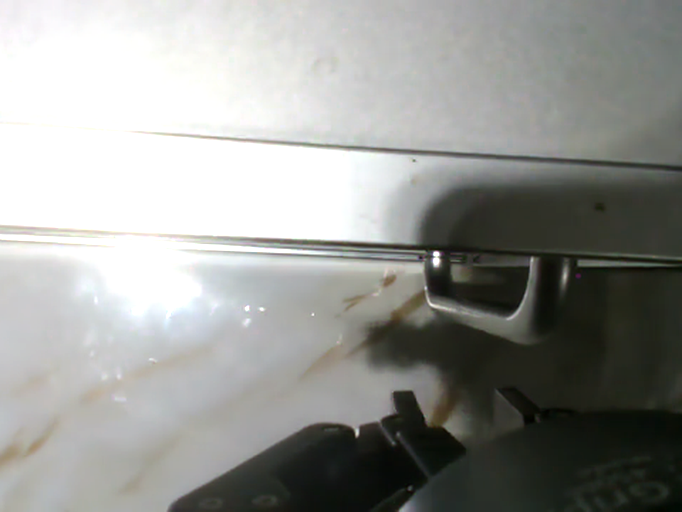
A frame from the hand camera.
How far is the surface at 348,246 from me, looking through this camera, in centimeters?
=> 16.2 centimeters
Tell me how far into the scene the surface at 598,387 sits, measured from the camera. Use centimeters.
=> 44.6 centimeters
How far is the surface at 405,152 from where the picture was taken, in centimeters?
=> 15.7 centimeters
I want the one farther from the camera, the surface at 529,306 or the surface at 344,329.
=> the surface at 344,329
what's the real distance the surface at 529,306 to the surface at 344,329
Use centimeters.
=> 22.6 centimeters
